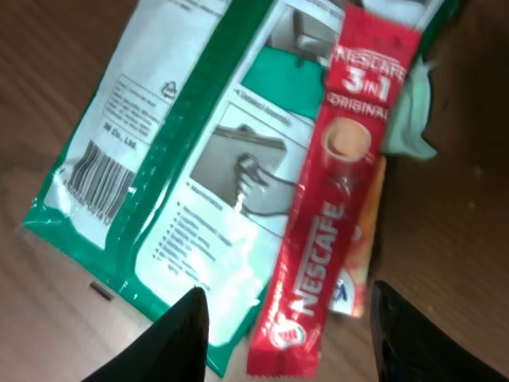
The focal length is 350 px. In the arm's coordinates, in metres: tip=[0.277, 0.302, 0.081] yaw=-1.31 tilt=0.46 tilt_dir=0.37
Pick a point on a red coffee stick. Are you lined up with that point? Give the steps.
Red coffee stick: at (323, 212)
Spot straight below the gripper: (288, 277)
Error right in the picture ≈ 0.014 m
Error up in the picture ≈ 0.026 m
Picture right, in the arm's axes = (cos(yaw), sin(yaw)) = (cos(-1.31), sin(-1.31)) = (0.258, -0.966)
Picture up, in the arm's axes = (-sin(yaw), cos(yaw)) = (0.966, 0.258)
Move = error right * picture right + error up * picture up = 0.014 * (0.258, -0.966) + 0.026 * (0.966, 0.258) = (0.029, -0.007) m
Goal = tip + move = (0.277, 0.302) + (0.029, -0.007) = (0.306, 0.295) m
Length of the move = sqrt(0.029^2 + (-0.007)^2) = 0.030 m
Lined up (within 0.02 m)? 0.030 >= 0.02, so no
